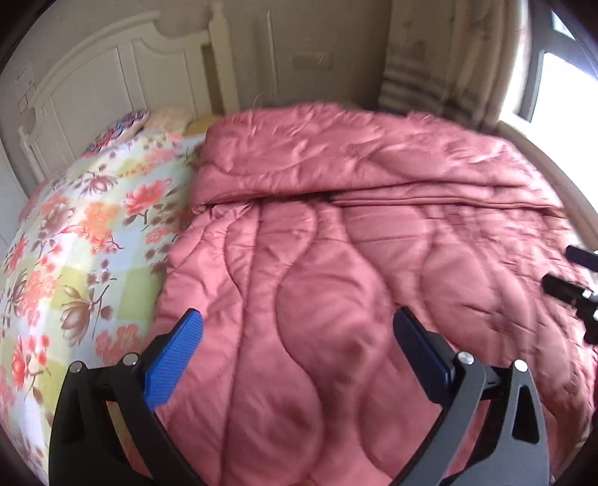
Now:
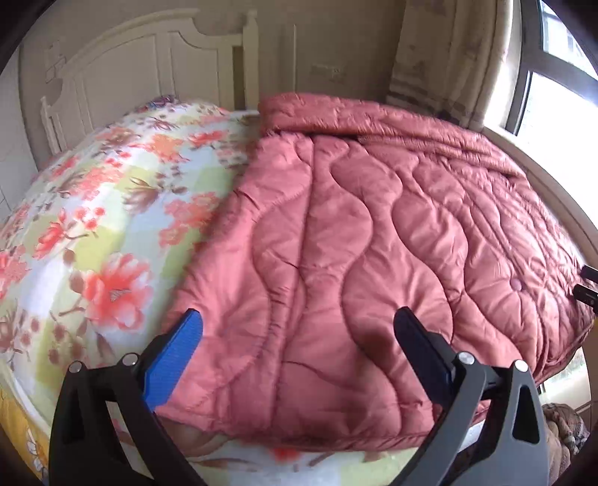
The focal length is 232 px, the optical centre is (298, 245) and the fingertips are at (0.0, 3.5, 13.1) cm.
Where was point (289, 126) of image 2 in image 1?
[221, 199]
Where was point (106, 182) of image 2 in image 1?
[43, 297]
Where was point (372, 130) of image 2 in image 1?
[354, 182]
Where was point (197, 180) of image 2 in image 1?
[121, 295]
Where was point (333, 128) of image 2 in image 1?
[290, 191]
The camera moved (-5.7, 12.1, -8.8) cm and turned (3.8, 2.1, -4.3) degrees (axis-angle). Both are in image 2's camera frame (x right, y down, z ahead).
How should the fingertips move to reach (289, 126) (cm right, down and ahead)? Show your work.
Match in image 1: (221, 199)
Lens distortion: too large to triangulate
Depth ≈ 27.2 cm
Right of the camera ≈ -1.2 cm
Down from the camera ≈ -15.4 cm
From the fingertips = (right, down, depth) − fingertips = (-1.2, -15.4, 27.2) − (0.0, 3.5, 13.1) = (-1.2, -18.9, 14.1) cm
Between the fingers? no
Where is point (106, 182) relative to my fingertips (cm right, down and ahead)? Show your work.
Match in image 1: (43, 297)
Lens distortion: too large to triangulate
Depth ≈ 20.2 cm
Right of the camera ≈ -23.3 cm
Down from the camera ≈ -7.7 cm
From the fingertips = (right, down, depth) − fingertips = (-23.3, -7.7, 20.2) − (0.0, 3.5, 13.1) = (-23.3, -11.2, 7.1) cm
Between the fingers? no
